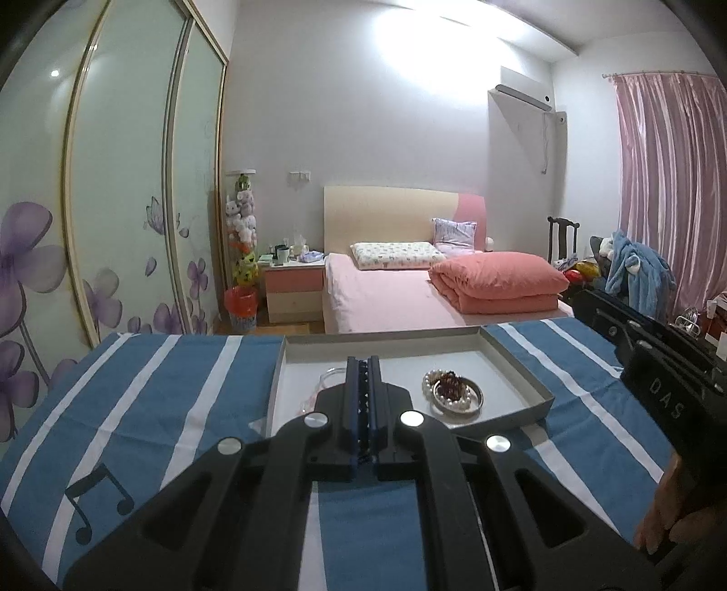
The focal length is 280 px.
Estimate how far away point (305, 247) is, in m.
2.151
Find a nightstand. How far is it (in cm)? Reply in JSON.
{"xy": [294, 286], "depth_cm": 199.3}
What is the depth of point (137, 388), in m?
0.286
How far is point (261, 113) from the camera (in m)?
1.804
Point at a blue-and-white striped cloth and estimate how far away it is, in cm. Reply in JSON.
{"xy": [140, 409], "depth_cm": 25.2}
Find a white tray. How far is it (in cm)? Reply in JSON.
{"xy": [516, 401], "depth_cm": 30.8}
